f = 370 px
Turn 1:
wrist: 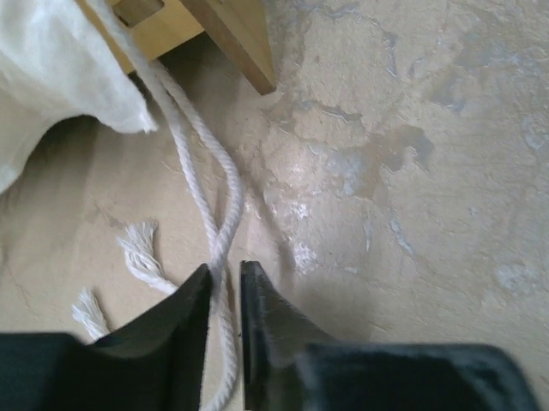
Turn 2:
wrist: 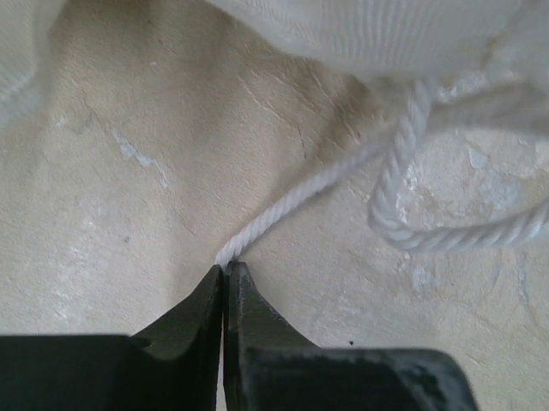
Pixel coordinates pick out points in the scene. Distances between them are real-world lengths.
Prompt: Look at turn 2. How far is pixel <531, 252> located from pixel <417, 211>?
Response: 2.1 in

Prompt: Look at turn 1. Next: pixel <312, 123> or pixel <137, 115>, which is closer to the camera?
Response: Pixel <137, 115>

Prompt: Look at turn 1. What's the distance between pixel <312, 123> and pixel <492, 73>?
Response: 3.1 in

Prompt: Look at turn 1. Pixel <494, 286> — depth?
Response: 5.5 in

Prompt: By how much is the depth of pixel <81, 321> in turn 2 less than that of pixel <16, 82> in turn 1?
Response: 0.9 in

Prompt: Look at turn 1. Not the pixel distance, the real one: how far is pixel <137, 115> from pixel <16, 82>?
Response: 2.8 in

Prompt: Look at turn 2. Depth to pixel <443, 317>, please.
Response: 6.4 in

